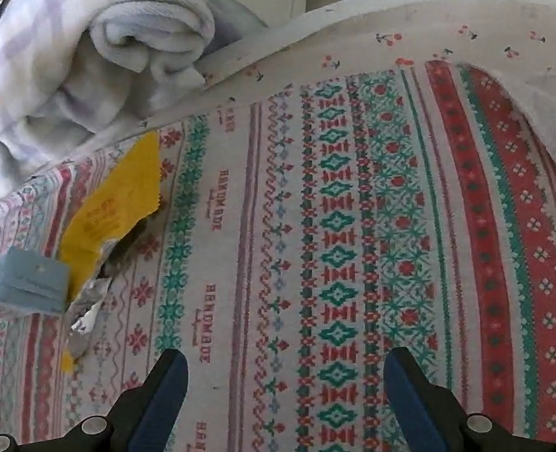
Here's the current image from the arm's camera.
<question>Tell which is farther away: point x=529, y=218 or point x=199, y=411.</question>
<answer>point x=199, y=411</answer>
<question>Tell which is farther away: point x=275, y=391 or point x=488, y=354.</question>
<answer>point x=275, y=391</answer>
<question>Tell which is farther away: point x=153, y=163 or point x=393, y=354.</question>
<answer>point x=153, y=163</answer>
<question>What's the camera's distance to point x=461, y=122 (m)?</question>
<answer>0.164 meters</answer>
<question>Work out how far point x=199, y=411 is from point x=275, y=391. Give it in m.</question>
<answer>0.042 meters</answer>
